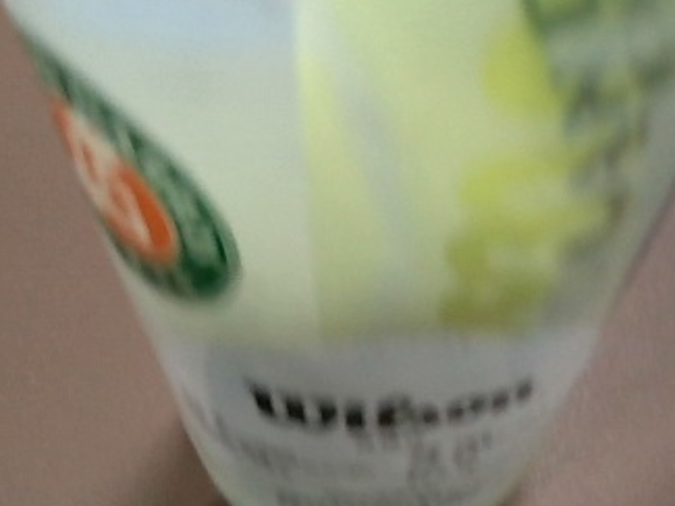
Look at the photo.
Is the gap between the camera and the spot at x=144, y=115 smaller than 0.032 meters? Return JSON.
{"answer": false}
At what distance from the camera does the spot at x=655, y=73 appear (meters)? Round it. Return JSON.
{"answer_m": 0.17}
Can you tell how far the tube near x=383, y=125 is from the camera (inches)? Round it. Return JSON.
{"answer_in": 3}
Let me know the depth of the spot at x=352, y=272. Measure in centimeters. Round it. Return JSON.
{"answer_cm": 8}
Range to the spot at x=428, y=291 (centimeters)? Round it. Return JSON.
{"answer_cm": 8}
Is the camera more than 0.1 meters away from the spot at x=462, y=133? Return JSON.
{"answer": false}
